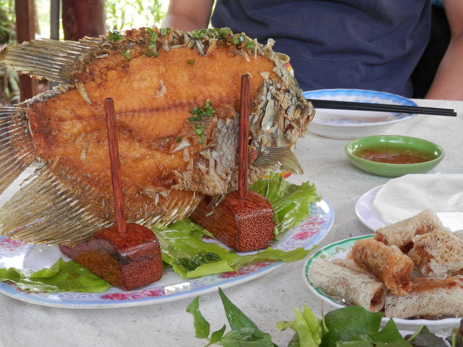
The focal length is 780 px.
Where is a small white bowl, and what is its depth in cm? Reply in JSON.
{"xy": [352, 118], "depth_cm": 107.3}
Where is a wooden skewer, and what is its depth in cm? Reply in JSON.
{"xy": [120, 240], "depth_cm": 70.3}
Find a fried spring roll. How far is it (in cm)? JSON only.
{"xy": [347, 284], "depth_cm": 65.3}
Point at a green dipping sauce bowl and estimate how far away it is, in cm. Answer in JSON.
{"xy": [393, 154], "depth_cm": 97.6}
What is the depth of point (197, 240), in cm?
78.9
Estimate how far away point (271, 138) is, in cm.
80.6
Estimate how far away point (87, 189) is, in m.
0.744
